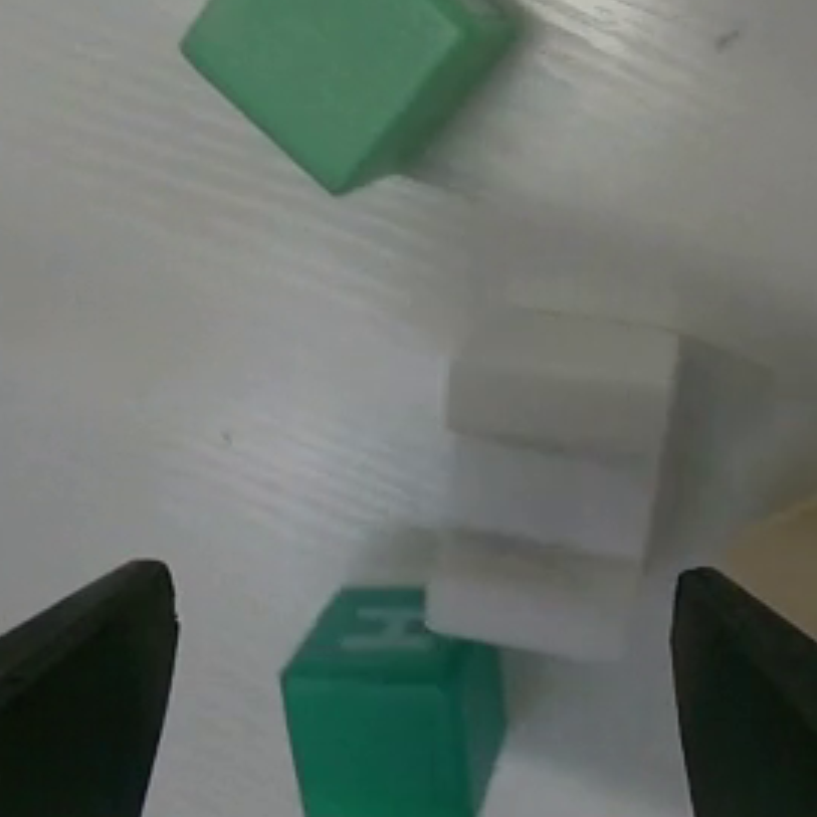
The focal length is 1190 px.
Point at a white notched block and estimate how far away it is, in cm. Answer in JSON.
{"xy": [574, 384], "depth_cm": 17.5}
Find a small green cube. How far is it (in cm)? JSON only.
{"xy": [393, 706], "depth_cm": 18.2}
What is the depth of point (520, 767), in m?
0.216
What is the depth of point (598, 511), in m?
0.177
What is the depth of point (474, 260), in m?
0.186
